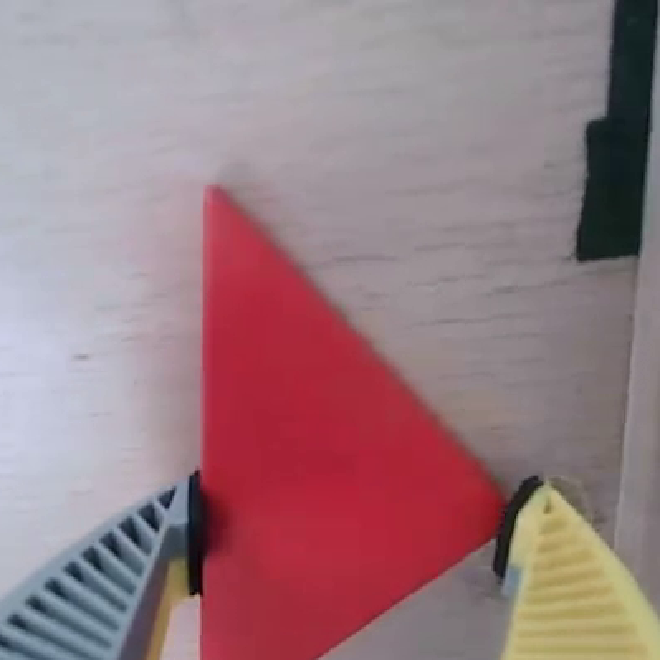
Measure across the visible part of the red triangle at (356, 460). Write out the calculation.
True size ≈ 4.4 cm
Edges: (200, 459), (478, 462)
Size in the image = sqrt((478 - 200)^2 + (462 - 459)^2) = 278 px
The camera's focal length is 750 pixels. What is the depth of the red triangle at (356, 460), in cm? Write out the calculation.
Depth = focal length * true size / size in the image = 750 * 4.4 / 278 = 11.9 cm
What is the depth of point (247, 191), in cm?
10.2
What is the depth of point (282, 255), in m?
0.10
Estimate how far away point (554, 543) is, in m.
0.11
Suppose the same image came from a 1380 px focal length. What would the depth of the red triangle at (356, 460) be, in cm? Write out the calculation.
Depth = focal length * true size / size in the image = 1380 * 4.4 / 278 = 21.8 cm
